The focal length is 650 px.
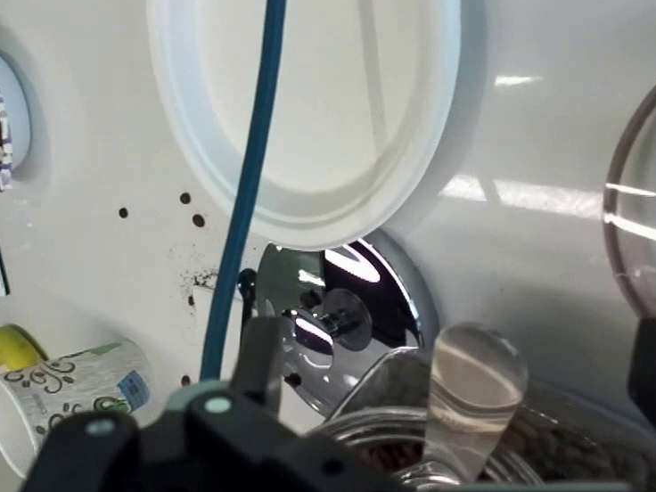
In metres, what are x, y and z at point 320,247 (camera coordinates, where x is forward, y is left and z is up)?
(0.360, 0.004, -0.001)

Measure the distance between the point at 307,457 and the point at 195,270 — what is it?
40.5cm

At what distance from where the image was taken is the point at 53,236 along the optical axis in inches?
24.90

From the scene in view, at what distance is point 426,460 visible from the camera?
0.209 m

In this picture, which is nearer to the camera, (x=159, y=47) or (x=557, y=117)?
(x=557, y=117)

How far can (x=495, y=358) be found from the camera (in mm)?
170

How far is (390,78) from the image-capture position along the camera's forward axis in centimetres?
32.5

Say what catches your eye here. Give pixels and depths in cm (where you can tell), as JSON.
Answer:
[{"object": "blue cable", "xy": [256, 150]}, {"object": "clear rounded handle", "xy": [480, 382]}, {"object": "white plate", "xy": [443, 113], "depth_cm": 29.3}, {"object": "shiny metal lid", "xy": [327, 319], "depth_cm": 36.8}]

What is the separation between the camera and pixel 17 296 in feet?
2.423

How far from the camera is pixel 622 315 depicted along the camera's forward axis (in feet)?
0.912

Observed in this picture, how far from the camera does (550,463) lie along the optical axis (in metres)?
0.220

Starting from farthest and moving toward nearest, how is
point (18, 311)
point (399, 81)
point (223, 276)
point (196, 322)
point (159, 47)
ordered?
1. point (18, 311)
2. point (196, 322)
3. point (159, 47)
4. point (399, 81)
5. point (223, 276)

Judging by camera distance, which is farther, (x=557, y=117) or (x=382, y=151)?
(x=382, y=151)

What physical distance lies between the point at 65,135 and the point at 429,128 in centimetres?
38.4

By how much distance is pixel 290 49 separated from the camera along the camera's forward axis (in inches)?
14.35

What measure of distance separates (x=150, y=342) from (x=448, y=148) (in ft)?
1.132

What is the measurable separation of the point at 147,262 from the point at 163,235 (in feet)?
0.128

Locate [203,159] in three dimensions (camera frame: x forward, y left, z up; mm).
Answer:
(415, 78, 54)
